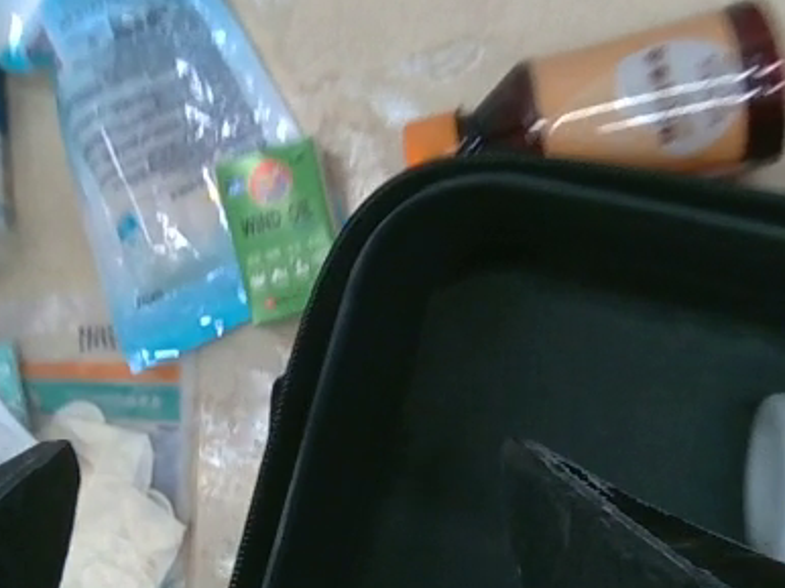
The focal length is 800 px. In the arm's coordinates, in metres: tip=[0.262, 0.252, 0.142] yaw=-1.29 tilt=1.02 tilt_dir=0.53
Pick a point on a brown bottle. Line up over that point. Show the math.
Brown bottle: pixel (686, 94)
Spot straight below the gripper: (425, 449)
Gap right in the image ≈ 0.078 m
Gap up in the image ≈ 0.089 m
Image right, in the arm's axes = (cos(yaw), sin(yaw)) = (cos(-1.29), sin(-1.29)) = (0.277, -0.961)
Image up, in the arm's axes = (-sin(yaw), cos(yaw)) = (0.961, 0.277)
Move = gap right × image right + gap up × image up = 0.078 × (0.277, -0.961) + 0.089 × (0.961, 0.277) = (0.107, -0.050) m
Goal = tip + move = (0.262, 0.252) + (0.107, -0.050) = (0.369, 0.202) m
Distance to move = √(0.107² + (-0.050)²) = 0.118 m
Lined up already (within 0.02 m)? 0.118 ≥ 0.02, so no
